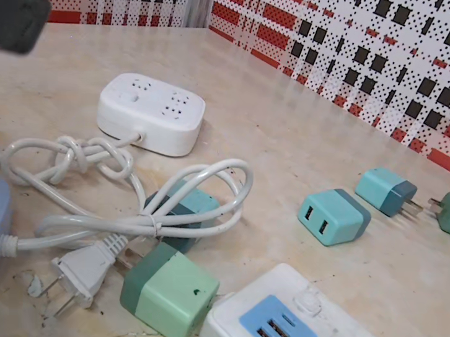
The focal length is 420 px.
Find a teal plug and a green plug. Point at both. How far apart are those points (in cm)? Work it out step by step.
Teal plug: at (335, 218), depth ~ 34.0 cm
Green plug: at (170, 290), depth ~ 23.1 cm
Gap in the image plane ~ 13.6 cm
Depth gap = 34.0 - 23.1 = 10.9 cm
Straight-line distance = sqrt(gap in the image plane**2 + depth gap**2) = sqrt(13.6**2 + 10.9**2) = 17.4 cm
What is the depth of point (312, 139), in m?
0.521
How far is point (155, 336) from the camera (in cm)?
23.7
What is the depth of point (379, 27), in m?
0.632
